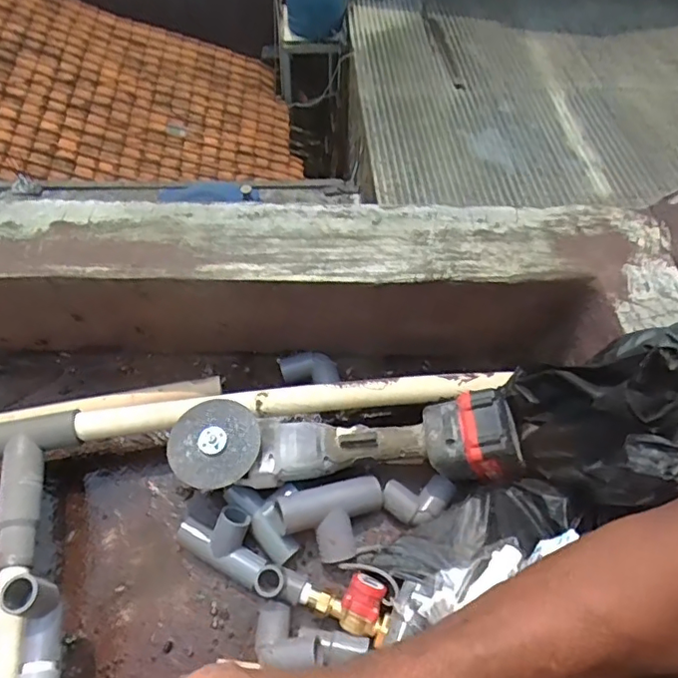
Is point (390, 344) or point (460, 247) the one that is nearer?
point (460, 247)

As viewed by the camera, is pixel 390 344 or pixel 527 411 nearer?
pixel 527 411

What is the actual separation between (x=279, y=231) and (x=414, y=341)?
0.733ft

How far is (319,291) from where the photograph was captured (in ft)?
2.06

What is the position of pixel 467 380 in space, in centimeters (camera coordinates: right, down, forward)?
(15.2, 4.9, 67.8)

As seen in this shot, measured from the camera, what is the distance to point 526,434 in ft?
2.16

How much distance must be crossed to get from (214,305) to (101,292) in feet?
0.40

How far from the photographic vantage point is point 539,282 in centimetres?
62.4

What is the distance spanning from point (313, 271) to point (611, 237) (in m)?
0.34

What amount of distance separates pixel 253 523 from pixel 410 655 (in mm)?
356

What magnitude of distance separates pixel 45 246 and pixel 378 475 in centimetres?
45.1

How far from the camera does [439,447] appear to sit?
60.9 centimetres

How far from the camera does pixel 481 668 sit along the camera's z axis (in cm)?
29.6

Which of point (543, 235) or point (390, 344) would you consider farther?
point (390, 344)

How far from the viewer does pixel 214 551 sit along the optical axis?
0.61 m

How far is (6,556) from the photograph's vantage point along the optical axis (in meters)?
0.56

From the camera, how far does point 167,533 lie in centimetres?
64.8

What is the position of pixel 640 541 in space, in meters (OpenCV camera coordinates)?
(0.171, 0.115, 0.324)

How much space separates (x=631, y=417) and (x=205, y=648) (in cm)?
47.9

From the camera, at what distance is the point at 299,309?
0.66 meters

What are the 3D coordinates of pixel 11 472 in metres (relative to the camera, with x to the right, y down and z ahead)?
(-0.343, 0.140, 0.597)
